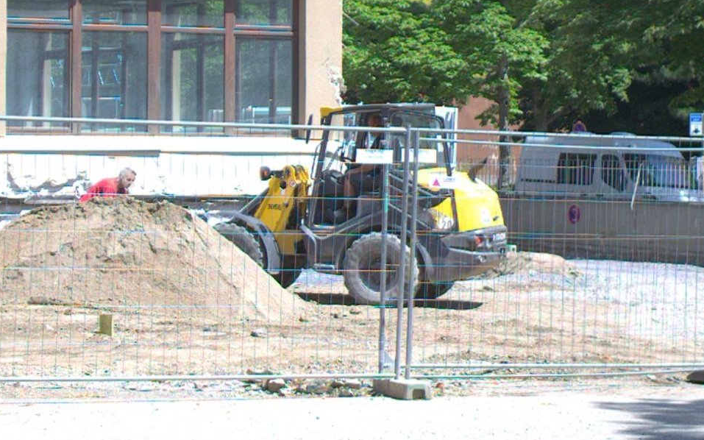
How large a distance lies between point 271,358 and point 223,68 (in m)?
22.8

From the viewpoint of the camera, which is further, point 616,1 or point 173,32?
point 616,1

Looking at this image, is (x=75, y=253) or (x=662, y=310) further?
(x=662, y=310)

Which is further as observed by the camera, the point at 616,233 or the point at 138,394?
the point at 616,233

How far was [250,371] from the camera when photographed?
21038 mm

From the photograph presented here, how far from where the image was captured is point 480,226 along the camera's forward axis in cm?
3030

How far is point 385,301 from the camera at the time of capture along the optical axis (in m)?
30.6

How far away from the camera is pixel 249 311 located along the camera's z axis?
27805 mm

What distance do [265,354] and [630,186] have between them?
109ft

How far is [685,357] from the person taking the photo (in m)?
24.8

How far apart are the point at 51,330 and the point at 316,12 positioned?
658 inches

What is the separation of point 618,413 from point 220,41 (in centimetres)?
2734

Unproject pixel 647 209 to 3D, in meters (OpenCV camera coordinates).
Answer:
(5.72, -0.21, 48.96)

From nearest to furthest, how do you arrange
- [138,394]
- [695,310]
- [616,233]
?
1. [138,394]
2. [695,310]
3. [616,233]

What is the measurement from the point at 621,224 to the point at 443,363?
92.2 ft

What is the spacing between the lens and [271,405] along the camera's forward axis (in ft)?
59.1

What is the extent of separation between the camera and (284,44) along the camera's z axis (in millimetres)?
40266

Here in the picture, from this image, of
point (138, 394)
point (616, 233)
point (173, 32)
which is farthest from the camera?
point (616, 233)

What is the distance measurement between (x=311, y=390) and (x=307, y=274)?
13.3 metres

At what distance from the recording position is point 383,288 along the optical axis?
100 feet

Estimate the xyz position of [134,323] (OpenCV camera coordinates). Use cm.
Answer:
(-201, 95, 2330)

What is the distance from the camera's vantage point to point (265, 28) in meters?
40.2

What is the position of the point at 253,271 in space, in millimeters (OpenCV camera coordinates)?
(-1111, 583, 28404)
